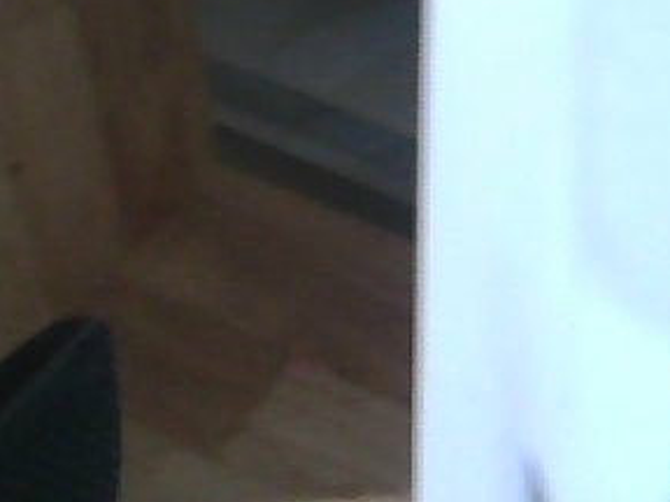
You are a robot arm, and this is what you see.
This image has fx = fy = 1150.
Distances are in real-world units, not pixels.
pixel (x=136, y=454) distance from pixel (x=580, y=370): 0.558m.
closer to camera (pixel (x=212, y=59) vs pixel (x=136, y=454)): Pixel (x=136, y=454).
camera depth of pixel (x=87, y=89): 0.647m.
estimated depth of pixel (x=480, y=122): 0.130m.
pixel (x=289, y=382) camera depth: 0.676m.
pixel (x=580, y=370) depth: 0.119m.
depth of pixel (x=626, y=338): 0.107m.
